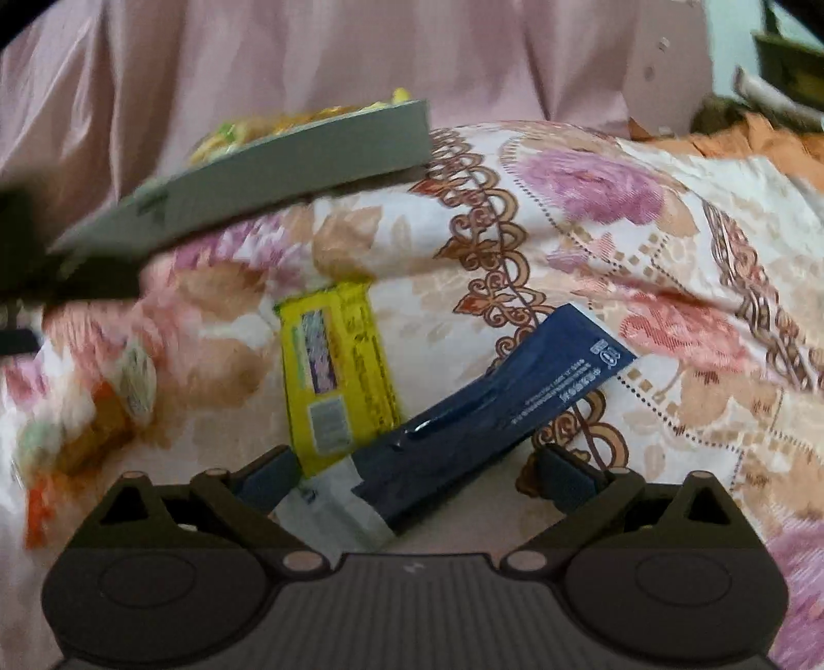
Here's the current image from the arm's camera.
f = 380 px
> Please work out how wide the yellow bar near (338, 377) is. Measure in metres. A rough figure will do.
0.05 m
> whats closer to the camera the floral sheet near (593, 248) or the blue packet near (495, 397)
the blue packet
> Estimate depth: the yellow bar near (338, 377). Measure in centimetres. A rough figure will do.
17 cm
